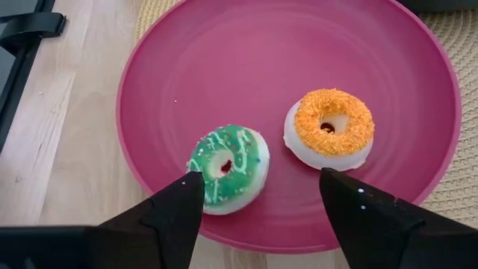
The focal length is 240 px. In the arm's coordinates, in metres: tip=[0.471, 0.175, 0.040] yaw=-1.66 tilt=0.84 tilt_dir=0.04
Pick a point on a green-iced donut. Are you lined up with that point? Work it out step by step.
Green-iced donut: pixel (227, 168)
Where the gripper would land if lowered vertically: (264, 182)
Offset right in the picture ≈ -0.020 m
Offset up in the picture ≈ 0.009 m
Picture right, in the arm's axes = (cos(yaw), sin(yaw)) = (cos(-1.66), sin(-1.66)) = (-0.089, -0.996)
Picture up, in the arm's axes = (-sin(yaw), cos(yaw)) = (0.996, -0.089)
Move = offset right × picture right + offset up × picture up = -0.020 × (-0.089, -0.996) + 0.009 × (0.996, -0.089) = (0.011, 0.019) m
New position = tip + move = (0.471, 0.175) + (0.011, 0.019) = (0.482, 0.194) m
Length of the move = √(0.011² + 0.019²) = 0.022 m
Lined up (within 0.02 m)? 0.022 ≥ 0.02, so no
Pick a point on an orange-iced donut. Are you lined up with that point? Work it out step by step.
Orange-iced donut: pixel (331, 128)
Where the gripper would land if lowered vertically: (264, 182)
Offset right in the picture ≈ 0.038 m
Offset up in the picture ≈ 0.033 m
Picture right, in the arm's axes = (cos(yaw), sin(yaw)) = (cos(-1.66), sin(-1.66)) = (-0.089, -0.996)
Picture up, in the arm's axes = (-sin(yaw), cos(yaw)) = (0.996, -0.089)
Move = offset right × picture right + offset up × picture up = 0.038 × (-0.089, -0.996) + 0.033 × (0.996, -0.089) = (0.029, -0.041) m
New position = tip + move = (0.471, 0.175) + (0.029, -0.041) = (0.500, 0.134) m
Length of the move = √(0.029² + (-0.041)²) = 0.050 m
Lined up (within 0.02 m)? 0.050 ≥ 0.02, so no
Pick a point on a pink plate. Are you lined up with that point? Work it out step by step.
Pink plate: pixel (223, 60)
Where the gripper would land if lowered vertically: (264, 182)
Offset right in the picture ≈ -0.028 m
Offset up in the picture ≈ 0.101 m
Picture right, in the arm's axes = (cos(yaw), sin(yaw)) = (cos(-1.66), sin(-1.66)) = (-0.089, -0.996)
Picture up, in the arm's axes = (-sin(yaw), cos(yaw)) = (0.996, -0.089)
Move = offset right × picture right + offset up × picture up = -0.028 × (-0.089, -0.996) + 0.101 × (0.996, -0.089) = (0.103, 0.019) m
New position = tip + move = (0.471, 0.175) + (0.103, 0.019) = (0.574, 0.194) m
Length of the move = √(0.103² + 0.019²) = 0.105 m
Lined up (within 0.02 m)? 0.105 ≥ 0.02, so no
